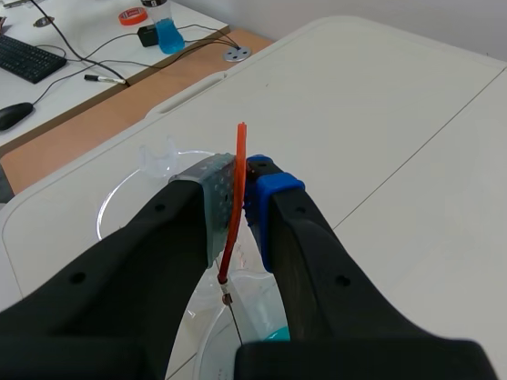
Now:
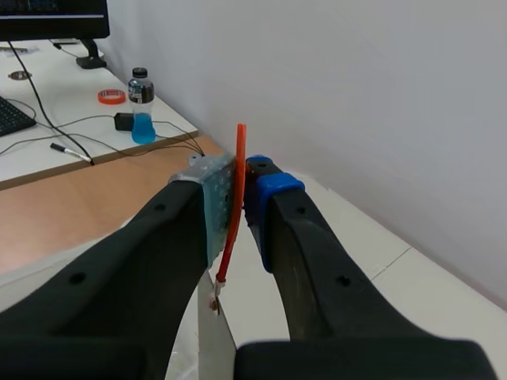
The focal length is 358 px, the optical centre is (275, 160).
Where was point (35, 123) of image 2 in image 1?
[65, 60]
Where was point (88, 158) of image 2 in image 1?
[122, 80]
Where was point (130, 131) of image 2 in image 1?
[157, 44]
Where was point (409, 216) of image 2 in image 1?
[497, 41]
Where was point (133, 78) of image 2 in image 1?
out of view
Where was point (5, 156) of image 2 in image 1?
[47, 98]
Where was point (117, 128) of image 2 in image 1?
[145, 45]
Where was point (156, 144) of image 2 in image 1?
[186, 49]
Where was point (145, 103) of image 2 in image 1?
[160, 4]
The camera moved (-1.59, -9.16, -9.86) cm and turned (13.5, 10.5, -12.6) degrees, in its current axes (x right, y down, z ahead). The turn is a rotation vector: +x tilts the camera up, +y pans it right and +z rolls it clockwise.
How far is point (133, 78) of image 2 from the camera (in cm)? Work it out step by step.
In image 1: out of view, so can't triangulate
Depth ~ 97.0 cm
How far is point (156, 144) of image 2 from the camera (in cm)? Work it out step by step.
In image 1: (186, 49)
Lens distortion: small
With the camera's turn undone = (186, 49) rotated by (-13.5, -10.5, 12.6) degrees = (137, 109)
Parallax in y = 109 - 144 = -35 px
Pixels from centre = 109 - 160 = -51 px
Depth = (focal length * move down - pixels from centre * move ahead) / parallax = (358 * (-9.16) - (-51) * (-9.86)) / (-35) = (-3279.28 - 502.86) / (-35) = -3782.14 / (-35) = 108.1 cm
